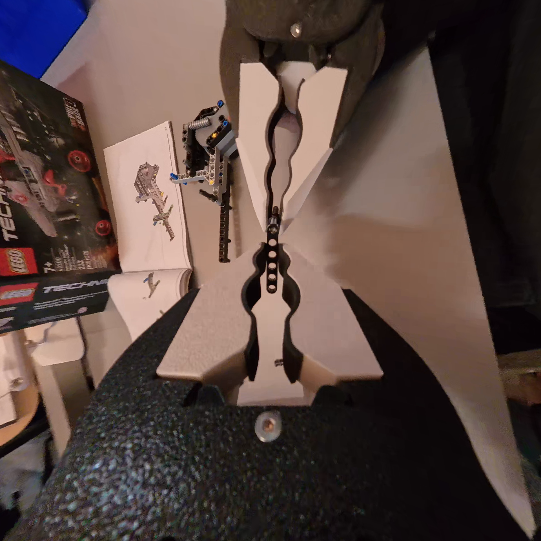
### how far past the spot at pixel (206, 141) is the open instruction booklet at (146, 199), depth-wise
Taking the spot at pixel (206, 141) as the reference, the open instruction booklet at (146, 199) is farther away by 8.7 cm.

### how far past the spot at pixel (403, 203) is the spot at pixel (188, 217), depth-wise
Taking the spot at pixel (403, 203) as the reference, the spot at pixel (188, 217) is farther away by 8.7 cm.

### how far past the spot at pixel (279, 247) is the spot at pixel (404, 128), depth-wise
Taking the spot at pixel (279, 247) as the reference, the spot at pixel (404, 128) is farther away by 7.2 cm.

